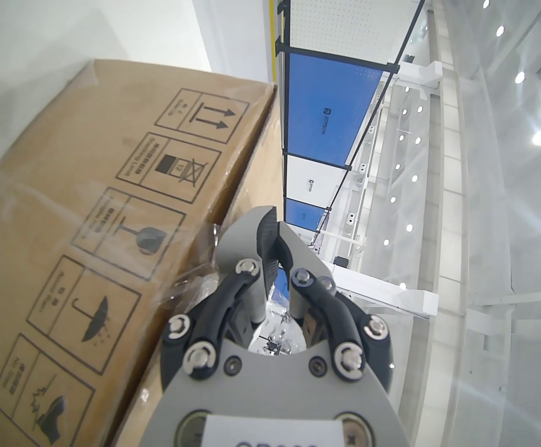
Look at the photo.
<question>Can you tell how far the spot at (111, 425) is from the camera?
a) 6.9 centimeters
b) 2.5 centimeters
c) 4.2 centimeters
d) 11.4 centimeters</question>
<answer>a) 6.9 centimeters</answer>
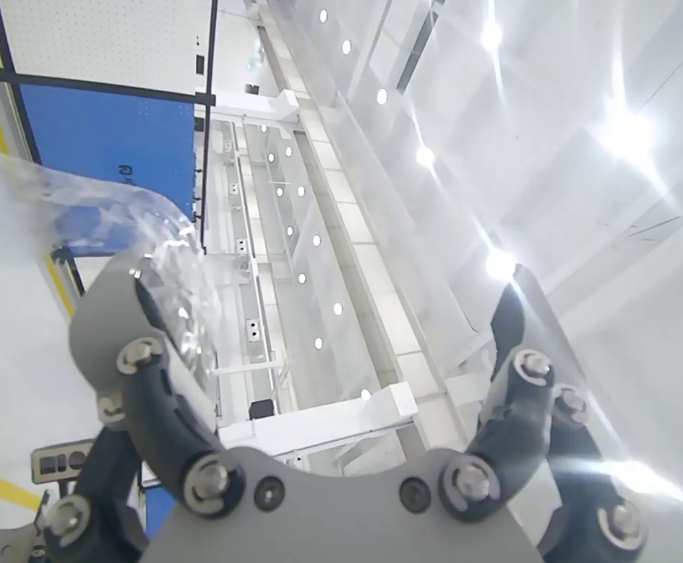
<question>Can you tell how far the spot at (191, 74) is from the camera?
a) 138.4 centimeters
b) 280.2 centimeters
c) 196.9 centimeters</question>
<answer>c) 196.9 centimeters</answer>
